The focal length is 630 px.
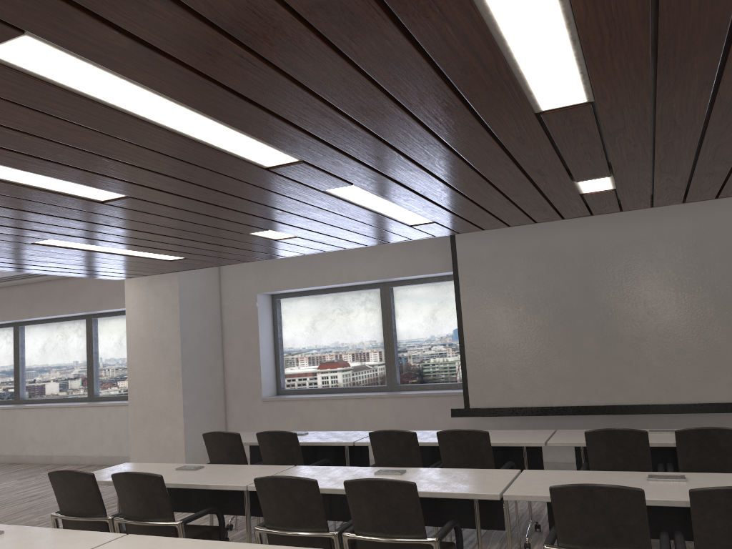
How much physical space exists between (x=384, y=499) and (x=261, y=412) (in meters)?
5.77

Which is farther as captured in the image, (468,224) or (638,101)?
(468,224)

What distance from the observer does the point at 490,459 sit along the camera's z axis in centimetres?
438

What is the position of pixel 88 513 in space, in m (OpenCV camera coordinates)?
(-1.69, 1.45, 3.86)

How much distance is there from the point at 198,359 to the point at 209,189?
210 inches

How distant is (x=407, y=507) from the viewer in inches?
118

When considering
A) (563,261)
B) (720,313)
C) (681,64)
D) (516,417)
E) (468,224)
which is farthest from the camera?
(516,417)

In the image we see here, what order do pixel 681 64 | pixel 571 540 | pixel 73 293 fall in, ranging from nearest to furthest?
pixel 681 64
pixel 571 540
pixel 73 293

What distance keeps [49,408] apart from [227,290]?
388 cm

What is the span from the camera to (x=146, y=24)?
1687 mm

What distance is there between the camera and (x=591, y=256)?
635 cm

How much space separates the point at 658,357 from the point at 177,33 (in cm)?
561

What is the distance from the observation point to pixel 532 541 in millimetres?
4792

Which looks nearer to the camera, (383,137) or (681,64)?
(681,64)

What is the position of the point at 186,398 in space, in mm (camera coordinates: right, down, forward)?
(-2288, 1575, 8066)

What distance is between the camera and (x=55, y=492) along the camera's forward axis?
3.95m

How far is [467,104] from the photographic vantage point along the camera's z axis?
8.15 ft

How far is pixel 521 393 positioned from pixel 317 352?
316 cm

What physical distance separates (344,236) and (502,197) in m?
1.57

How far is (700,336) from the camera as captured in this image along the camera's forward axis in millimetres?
5905

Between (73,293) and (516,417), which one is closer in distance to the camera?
(516,417)

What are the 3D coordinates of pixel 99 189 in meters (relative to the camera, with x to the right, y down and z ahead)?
(-1.40, -0.45, 3.32)

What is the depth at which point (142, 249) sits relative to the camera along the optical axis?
519cm
